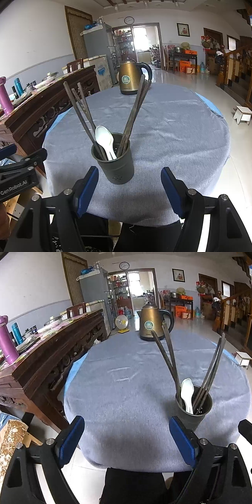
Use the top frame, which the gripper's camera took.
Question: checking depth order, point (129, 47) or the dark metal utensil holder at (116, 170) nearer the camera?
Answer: the dark metal utensil holder at (116, 170)

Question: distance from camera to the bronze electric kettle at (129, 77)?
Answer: 647 millimeters

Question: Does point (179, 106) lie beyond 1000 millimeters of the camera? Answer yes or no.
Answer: no

